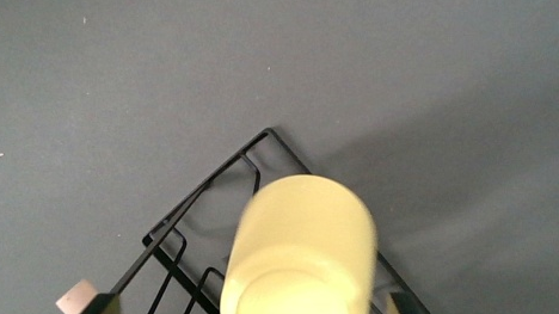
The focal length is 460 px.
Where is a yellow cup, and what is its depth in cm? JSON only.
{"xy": [294, 307], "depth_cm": 18.9}
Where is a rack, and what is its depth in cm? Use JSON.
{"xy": [265, 158], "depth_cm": 33.6}
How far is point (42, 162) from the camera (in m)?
0.36
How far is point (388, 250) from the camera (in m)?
0.34
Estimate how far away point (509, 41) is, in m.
0.30
